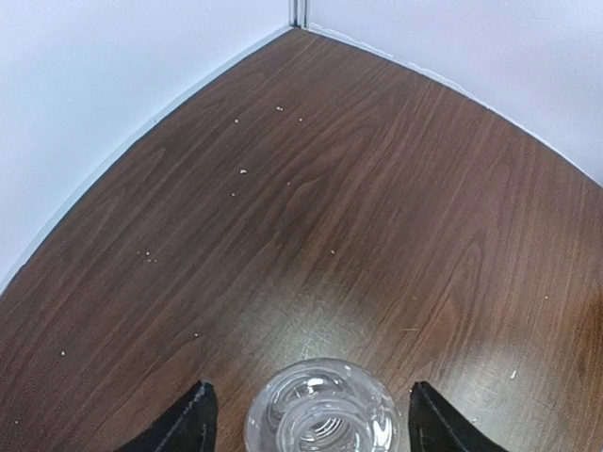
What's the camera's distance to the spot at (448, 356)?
Close to 10.2 in.
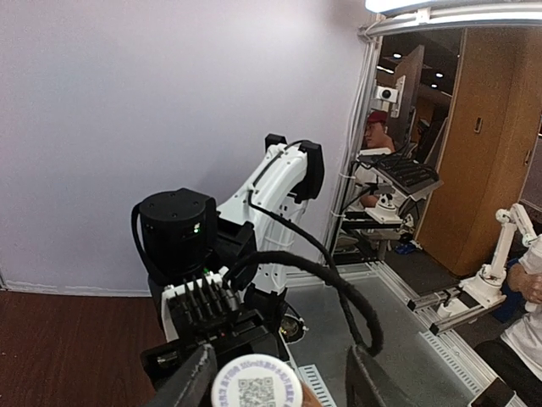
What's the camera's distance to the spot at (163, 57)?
Close to 20.2 in.
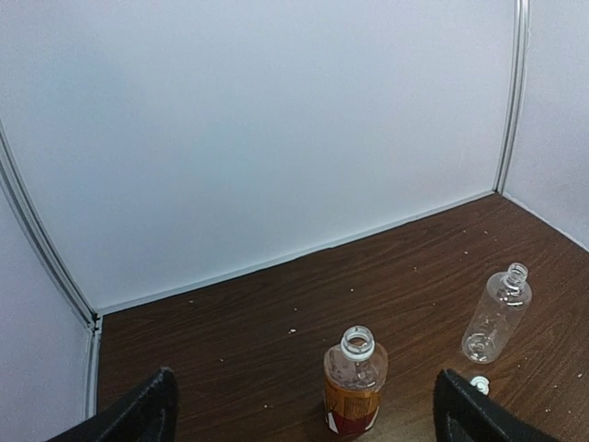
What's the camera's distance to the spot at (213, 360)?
Close to 17.8 in.
